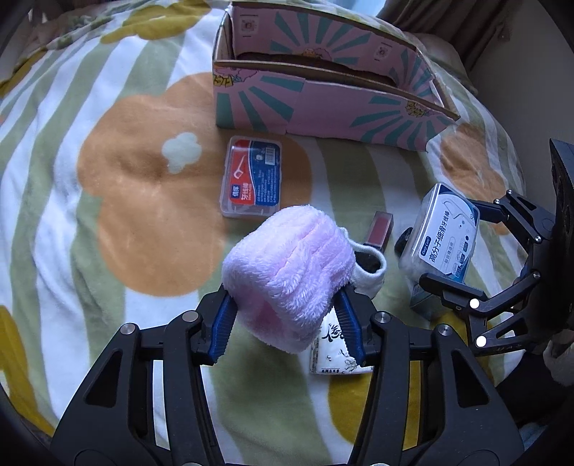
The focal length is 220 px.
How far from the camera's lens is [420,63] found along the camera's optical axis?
0.251 m

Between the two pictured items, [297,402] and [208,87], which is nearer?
[297,402]

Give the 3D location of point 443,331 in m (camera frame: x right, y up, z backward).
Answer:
(0.059, -0.042, -0.060)

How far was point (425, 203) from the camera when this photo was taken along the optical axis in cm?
17.0

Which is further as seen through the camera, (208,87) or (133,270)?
(208,87)

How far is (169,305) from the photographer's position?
0.477 feet

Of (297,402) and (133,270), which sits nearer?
(297,402)

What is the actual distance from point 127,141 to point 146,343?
22.8cm

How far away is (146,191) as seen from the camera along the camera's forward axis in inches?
7.29

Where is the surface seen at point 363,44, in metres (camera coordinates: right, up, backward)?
(0.123, 0.283, -0.256)

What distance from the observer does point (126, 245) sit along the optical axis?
0.507 feet

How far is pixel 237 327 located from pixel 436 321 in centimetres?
21.3

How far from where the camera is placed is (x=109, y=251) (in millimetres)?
146

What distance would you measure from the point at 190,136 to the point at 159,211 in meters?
0.093

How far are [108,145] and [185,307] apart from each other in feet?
0.658

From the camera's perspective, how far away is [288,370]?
142 millimetres

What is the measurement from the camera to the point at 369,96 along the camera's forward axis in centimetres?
19.3
